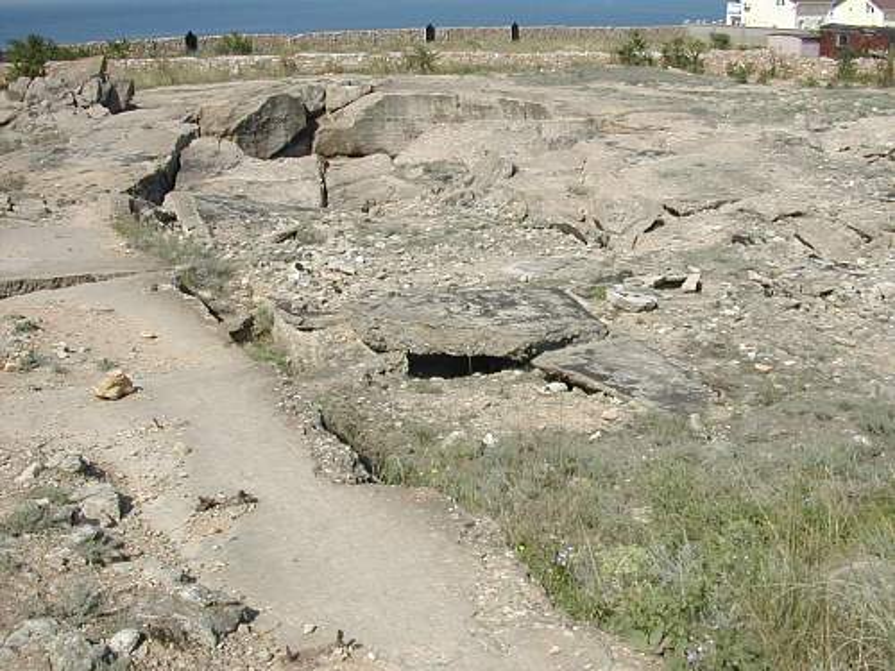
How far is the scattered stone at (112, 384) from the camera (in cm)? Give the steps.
Endpoints: (94, 389), (135, 389)
Real size ≈ 28.6 cm
Size in pixels = 135 - 94 = 41 px
Focal length ≈ 1110 px
Depth = focal length · real size / size in pixels = 1110 · 28.6 / 41 = 774.3 cm
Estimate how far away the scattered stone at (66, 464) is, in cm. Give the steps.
Endpoints: (47, 460), (90, 465)
Real size ≈ 24.6 cm
Size in pixels = √((90 - 47)² + (465 - 460)²) = 43 px
Depth = focal length · real size / size in pixels = 1110 · 24.6 / 43 = 635.0 cm
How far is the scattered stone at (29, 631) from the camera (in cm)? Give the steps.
Endpoints: (0, 641), (58, 631)
Real size ≈ 23.4 cm
Size in pixels = √((58 - 0)² + (641 - 631)²) = 59 px
Depth = focal length · real size / size in pixels = 1110 · 23.4 / 59 = 440.2 cm
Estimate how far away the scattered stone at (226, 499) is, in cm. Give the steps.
Endpoints: (196, 505), (257, 498)
Real size ≈ 33.0 cm
Size in pixels = √((257 - 196)² + (505 - 498)²) = 61 px
Depth = focal length · real size / size in pixels = 1110 · 33.0 / 61 = 600.5 cm
